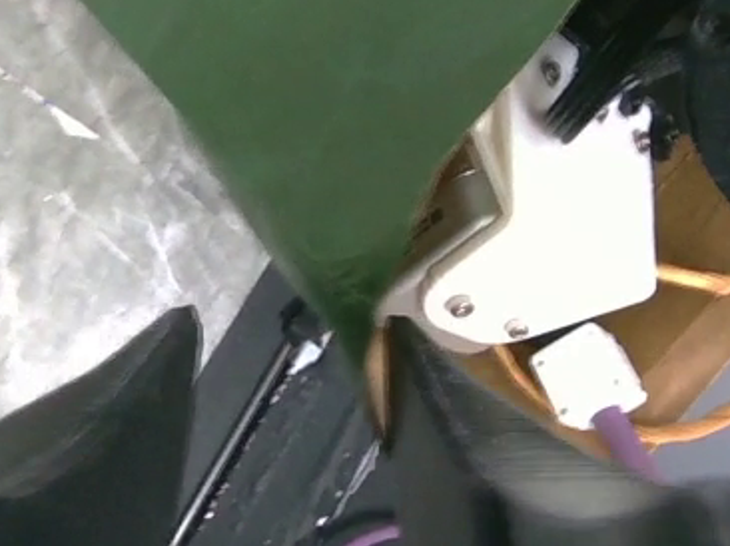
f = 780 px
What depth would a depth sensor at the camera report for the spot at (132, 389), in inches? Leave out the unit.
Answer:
3.9
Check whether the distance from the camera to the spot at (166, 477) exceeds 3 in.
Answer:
Yes
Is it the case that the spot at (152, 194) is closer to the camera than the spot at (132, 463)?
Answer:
No
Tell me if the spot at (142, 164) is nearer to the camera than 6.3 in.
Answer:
No
